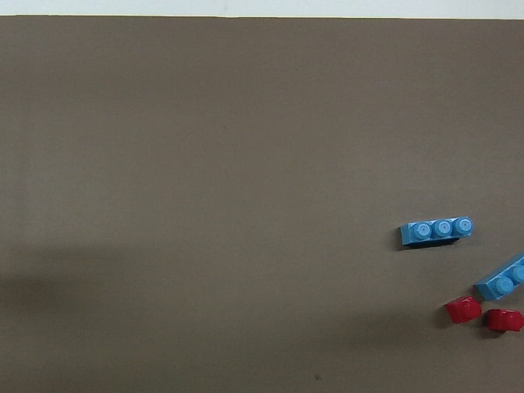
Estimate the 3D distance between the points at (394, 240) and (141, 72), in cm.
50.0
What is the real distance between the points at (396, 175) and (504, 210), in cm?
17.8
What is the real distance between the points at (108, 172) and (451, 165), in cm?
56.2
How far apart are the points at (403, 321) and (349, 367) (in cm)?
11.2
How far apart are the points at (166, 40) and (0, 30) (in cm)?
27.8
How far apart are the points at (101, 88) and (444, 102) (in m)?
0.568
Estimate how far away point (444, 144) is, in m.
0.877
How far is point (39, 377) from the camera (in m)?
0.838
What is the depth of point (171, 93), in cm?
88.8
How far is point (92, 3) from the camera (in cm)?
90.3
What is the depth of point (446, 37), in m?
0.893
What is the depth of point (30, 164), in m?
0.876
